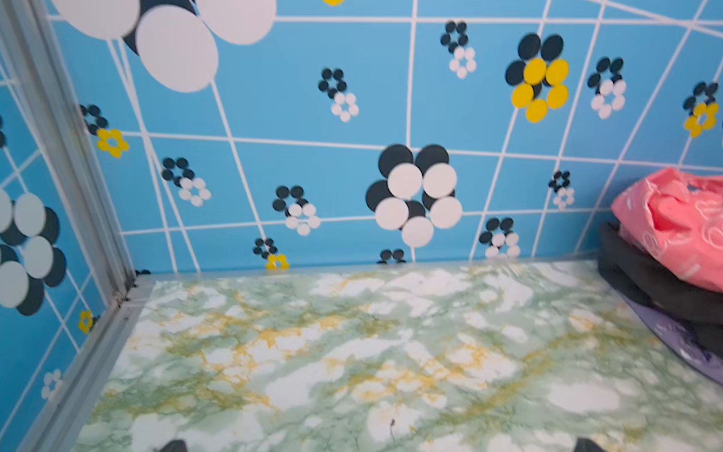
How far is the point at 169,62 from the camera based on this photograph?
500 millimetres

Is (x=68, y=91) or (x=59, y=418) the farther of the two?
(x=68, y=91)

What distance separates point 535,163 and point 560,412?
0.361 meters

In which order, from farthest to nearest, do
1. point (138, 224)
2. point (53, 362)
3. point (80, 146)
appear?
point (138, 224)
point (80, 146)
point (53, 362)

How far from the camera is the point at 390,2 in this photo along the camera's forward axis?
0.496m

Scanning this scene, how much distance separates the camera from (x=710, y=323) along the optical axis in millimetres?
462

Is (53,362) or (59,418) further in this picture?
(53,362)

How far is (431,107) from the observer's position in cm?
56.9

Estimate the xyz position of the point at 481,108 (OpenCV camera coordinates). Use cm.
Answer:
(18.0, -16.3, 57.7)

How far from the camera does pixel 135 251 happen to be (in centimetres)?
61.5

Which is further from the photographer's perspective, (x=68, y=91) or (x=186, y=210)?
(x=186, y=210)

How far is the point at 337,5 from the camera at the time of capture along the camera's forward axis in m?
0.493

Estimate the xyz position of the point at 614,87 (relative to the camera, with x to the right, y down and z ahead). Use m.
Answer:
(0.385, -0.196, 0.579)

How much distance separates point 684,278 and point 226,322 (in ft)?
1.959

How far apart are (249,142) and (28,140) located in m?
0.248

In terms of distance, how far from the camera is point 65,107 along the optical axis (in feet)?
1.615

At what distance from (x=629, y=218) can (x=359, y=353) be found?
0.417 metres

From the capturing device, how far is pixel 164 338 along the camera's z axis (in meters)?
0.506

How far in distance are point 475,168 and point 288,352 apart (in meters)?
0.389

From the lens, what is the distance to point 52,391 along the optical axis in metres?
0.478

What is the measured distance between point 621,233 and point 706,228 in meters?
0.146

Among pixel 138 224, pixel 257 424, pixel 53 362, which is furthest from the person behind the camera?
pixel 138 224

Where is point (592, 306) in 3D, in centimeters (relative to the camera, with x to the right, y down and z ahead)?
(35.3, 11.5, 57.2)
